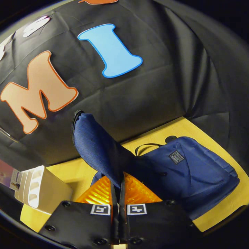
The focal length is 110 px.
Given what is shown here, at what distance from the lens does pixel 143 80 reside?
42.8cm

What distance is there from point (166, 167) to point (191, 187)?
0.344ft

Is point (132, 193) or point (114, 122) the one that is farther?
point (114, 122)

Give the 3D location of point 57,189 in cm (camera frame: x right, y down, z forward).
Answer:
(-28.2, 31.2, 33.0)

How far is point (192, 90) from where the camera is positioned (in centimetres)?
46.1

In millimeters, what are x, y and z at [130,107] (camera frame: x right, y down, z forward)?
(29, -84, 486)

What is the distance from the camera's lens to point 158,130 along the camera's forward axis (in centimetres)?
57.0

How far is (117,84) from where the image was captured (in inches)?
16.76

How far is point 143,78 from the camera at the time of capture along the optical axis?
0.42 m

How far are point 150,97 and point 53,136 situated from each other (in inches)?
21.39

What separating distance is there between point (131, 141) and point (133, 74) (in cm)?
37.1

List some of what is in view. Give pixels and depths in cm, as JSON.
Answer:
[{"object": "blue schoolbag", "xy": [188, 173], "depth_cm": 23.8}]

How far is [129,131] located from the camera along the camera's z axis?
1.827 feet

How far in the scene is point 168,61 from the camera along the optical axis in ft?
1.28

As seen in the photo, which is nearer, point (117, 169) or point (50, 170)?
point (117, 169)

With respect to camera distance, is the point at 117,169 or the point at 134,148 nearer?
the point at 117,169

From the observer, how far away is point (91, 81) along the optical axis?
40.6 cm

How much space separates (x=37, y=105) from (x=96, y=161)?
0.51 metres
